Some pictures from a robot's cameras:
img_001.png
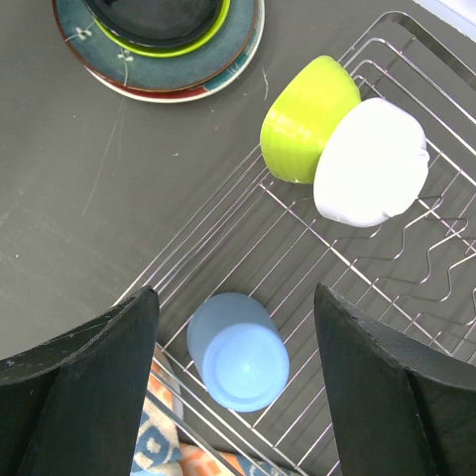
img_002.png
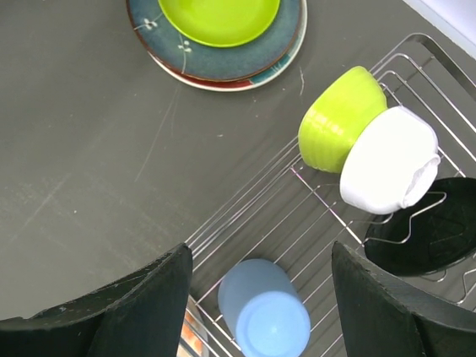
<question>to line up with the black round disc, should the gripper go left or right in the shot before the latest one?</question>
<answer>left</answer>
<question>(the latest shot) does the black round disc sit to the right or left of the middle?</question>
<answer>right</answer>
